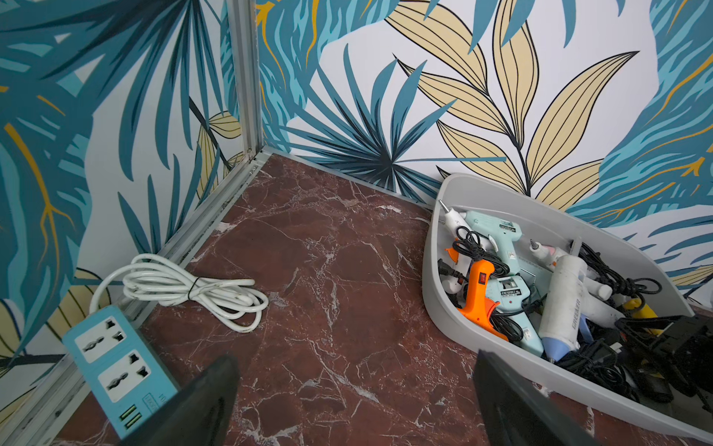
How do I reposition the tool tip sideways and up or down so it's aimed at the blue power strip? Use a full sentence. In the wrist camera view, aligning the jaws with the blue power strip takes a move of 0.226 m to the left and 0.163 m down.
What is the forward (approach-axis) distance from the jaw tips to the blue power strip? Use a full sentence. Moving straight along its axis, the tool tip reaches the level of the blue power strip after 0.093 m.
